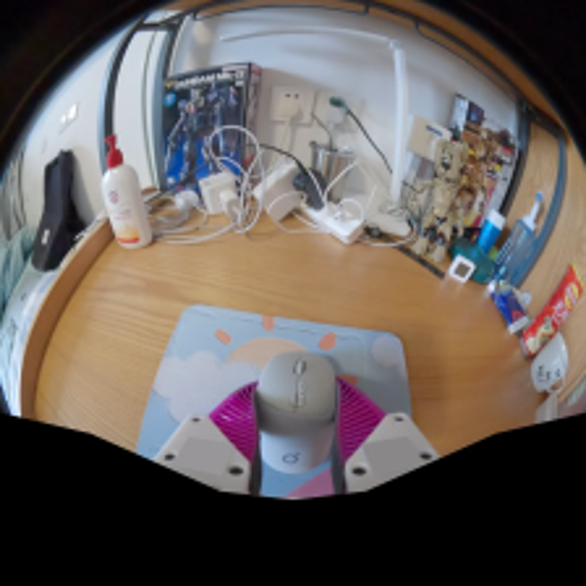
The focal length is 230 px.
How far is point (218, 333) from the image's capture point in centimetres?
23.4

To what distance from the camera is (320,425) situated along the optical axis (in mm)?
115

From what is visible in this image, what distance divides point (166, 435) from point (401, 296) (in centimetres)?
33.1

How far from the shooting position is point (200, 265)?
302 mm

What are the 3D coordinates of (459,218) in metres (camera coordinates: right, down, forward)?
(0.331, -0.148, 0.349)

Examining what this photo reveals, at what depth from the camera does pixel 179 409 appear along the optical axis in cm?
17.2

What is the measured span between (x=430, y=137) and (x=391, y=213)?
0.196m

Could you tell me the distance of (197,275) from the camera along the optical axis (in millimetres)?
288

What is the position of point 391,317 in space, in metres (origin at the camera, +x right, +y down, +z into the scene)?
(0.124, 0.033, 0.273)

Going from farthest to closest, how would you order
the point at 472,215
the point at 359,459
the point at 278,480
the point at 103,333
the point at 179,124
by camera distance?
the point at 472,215 → the point at 179,124 → the point at 103,333 → the point at 278,480 → the point at 359,459

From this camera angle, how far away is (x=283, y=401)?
11.9 cm

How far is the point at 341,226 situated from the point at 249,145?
25.3 centimetres

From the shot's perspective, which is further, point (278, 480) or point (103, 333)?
point (103, 333)

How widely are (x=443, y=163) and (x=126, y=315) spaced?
21.98 inches

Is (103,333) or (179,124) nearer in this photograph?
(103,333)

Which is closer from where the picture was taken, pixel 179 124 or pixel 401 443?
pixel 401 443

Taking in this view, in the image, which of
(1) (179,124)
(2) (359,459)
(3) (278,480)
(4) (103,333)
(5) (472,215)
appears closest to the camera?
(2) (359,459)

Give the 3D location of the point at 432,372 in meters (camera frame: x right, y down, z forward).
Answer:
(0.165, 0.095, 0.222)

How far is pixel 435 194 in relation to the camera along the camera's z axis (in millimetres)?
346

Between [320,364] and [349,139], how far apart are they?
446 mm

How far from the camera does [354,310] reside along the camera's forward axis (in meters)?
0.276

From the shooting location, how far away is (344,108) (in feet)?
1.087

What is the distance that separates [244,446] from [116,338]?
9.24 inches
